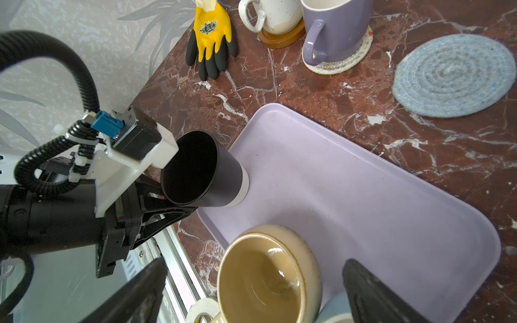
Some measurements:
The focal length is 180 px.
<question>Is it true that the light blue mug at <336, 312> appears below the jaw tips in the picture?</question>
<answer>Yes.</answer>
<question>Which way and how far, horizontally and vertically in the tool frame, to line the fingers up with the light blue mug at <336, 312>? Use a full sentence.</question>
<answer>Move the gripper 2.3 inches to the right and 2.1 inches down.</answer>
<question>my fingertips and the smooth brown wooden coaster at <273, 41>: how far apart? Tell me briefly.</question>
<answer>It measures 14.8 inches.</answer>
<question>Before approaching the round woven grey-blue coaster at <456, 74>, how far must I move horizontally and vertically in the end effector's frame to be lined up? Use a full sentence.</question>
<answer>Move the gripper 9.7 inches to the right and 3.1 inches up.</answer>
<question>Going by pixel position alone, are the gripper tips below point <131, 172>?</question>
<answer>Yes.</answer>
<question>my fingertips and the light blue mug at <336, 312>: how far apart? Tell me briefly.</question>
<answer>It measures 3.2 inches.</answer>
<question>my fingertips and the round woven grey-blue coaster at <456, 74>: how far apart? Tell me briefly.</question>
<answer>It measures 12.3 inches.</answer>
